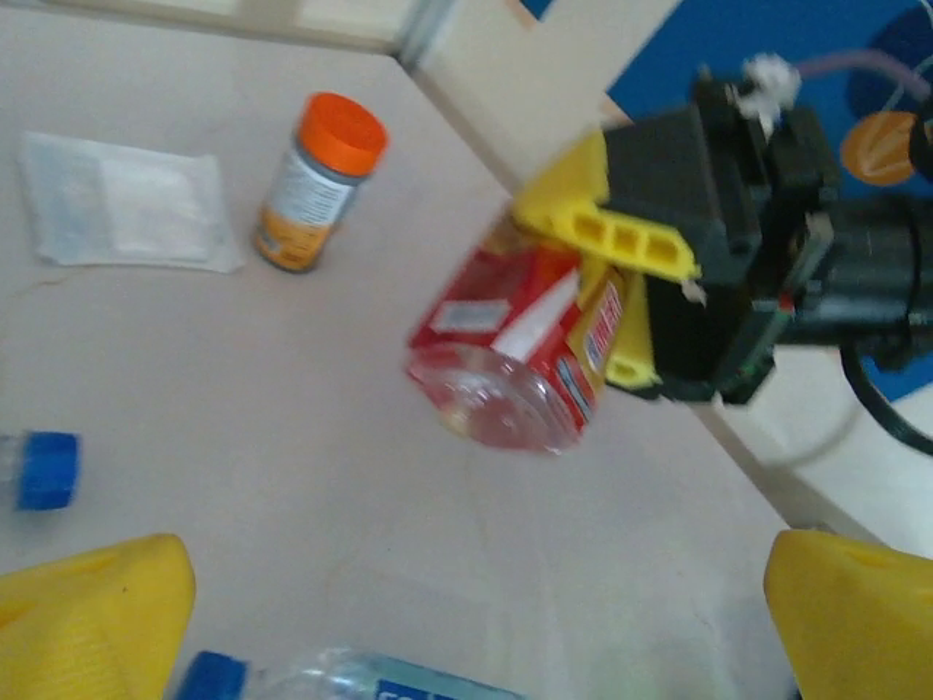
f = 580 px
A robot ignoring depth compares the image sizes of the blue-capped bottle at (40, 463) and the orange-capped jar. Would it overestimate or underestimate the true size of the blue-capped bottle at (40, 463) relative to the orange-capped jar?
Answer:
Overestimate
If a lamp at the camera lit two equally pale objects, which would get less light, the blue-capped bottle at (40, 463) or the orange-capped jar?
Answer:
The orange-capped jar
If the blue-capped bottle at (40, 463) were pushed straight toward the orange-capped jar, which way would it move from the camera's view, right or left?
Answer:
Right
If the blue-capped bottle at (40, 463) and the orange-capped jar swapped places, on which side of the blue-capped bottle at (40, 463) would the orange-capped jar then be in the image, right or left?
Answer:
Left
